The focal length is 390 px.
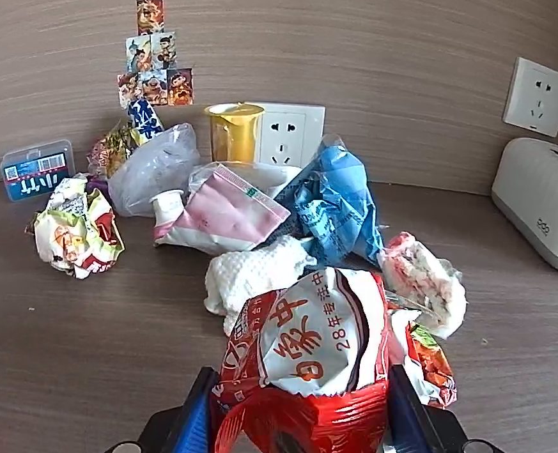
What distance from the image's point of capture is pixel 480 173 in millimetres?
439

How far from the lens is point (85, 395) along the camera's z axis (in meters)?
0.180

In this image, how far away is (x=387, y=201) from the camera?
406mm

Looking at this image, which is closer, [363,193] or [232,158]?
[363,193]

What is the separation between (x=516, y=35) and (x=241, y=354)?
451 mm

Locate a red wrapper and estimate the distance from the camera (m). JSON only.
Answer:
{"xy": [310, 374], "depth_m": 0.092}

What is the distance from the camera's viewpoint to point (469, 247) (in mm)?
337

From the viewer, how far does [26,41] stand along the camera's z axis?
350 mm

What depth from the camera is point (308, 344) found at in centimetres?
9.7

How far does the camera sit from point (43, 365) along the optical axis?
195mm

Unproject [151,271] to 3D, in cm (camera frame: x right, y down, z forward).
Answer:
(-9.4, 3.1, 27.8)

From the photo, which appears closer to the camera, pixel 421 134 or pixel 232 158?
pixel 232 158

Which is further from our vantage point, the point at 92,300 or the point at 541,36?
the point at 541,36

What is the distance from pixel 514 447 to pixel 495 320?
4.27 inches

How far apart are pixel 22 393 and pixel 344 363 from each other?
7.60 inches

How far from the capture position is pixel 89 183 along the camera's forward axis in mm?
334

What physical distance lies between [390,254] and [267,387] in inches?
6.34

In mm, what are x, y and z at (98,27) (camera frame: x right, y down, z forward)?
(-195, -221, 354)
